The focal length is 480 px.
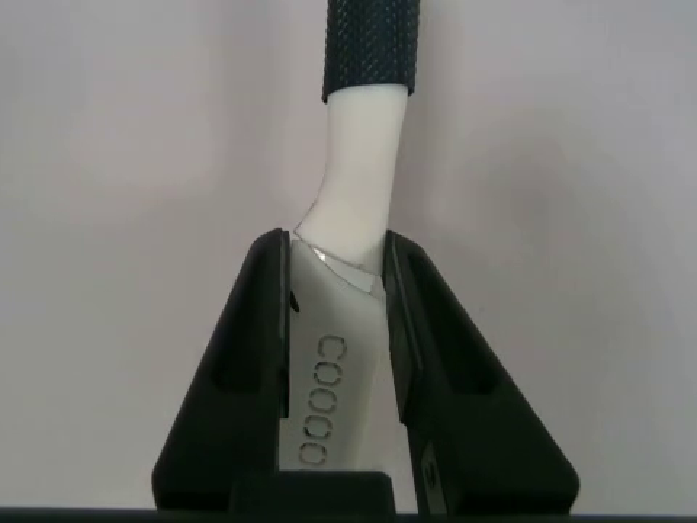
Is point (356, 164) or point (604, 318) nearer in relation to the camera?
point (356, 164)

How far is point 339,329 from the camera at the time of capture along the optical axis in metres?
0.118

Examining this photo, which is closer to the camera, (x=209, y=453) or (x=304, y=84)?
(x=209, y=453)

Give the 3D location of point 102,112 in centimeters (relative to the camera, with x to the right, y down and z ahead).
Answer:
(-10.4, -6.3, 19.0)

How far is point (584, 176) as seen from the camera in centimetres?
21.1

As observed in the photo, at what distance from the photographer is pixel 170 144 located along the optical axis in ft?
0.626

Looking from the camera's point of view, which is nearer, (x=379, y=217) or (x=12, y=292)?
(x=379, y=217)

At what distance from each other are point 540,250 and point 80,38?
0.216m

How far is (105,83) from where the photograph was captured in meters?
0.192

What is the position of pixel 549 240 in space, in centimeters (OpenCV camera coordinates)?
(8.2, -0.9, 20.4)

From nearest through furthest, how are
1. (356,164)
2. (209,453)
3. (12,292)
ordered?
(209,453) → (356,164) → (12,292)

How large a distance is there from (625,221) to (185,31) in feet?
0.671

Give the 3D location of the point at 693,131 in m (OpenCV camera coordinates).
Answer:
(0.148, -0.056, 0.220)

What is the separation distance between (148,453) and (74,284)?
72mm

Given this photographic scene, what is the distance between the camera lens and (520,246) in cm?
20.2

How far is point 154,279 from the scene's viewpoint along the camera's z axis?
0.594 feet

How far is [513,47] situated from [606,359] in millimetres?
138

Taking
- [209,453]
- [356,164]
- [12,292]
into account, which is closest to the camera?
[209,453]

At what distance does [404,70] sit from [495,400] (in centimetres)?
7.7

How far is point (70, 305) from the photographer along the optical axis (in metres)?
0.176

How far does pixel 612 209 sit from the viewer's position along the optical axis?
21.0 centimetres

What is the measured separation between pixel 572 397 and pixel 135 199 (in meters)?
0.191

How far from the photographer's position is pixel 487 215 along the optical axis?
202mm
